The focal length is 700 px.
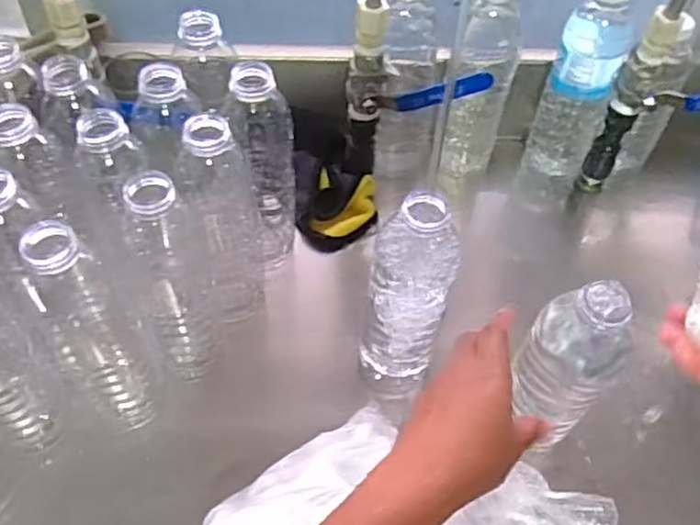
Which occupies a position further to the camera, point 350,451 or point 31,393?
point 31,393

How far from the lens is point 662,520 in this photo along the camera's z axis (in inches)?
21.17

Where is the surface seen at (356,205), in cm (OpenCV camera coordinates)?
(0.7, -5.7, 68.6)

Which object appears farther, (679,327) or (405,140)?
(405,140)

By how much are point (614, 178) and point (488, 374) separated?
43.1cm

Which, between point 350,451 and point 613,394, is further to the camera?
point 613,394

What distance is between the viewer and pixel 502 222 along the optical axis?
804 mm

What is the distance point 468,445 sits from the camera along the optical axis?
38.2 centimetres

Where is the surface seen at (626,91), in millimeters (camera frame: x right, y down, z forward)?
(255, -158, 640)

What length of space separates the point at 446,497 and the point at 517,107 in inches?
19.58

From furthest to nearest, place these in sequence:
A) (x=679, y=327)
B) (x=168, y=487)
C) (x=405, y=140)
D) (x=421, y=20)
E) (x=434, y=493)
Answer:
(x=405, y=140)
(x=421, y=20)
(x=168, y=487)
(x=679, y=327)
(x=434, y=493)

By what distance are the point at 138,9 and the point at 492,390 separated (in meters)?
0.596

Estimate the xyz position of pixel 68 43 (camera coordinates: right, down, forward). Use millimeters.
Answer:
(-233, -181, 575)

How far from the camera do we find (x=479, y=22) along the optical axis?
0.629 meters

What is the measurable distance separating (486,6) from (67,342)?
0.455 meters

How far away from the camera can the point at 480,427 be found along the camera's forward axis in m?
0.392

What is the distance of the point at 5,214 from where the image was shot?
0.444 meters

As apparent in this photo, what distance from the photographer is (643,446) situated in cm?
56.7

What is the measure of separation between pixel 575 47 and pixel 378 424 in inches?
15.45

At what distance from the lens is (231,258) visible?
57.0 centimetres

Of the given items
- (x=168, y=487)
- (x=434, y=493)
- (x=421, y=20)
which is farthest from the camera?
(x=421, y=20)

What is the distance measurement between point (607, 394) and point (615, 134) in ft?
0.868

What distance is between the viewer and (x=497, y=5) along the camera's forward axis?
608 mm
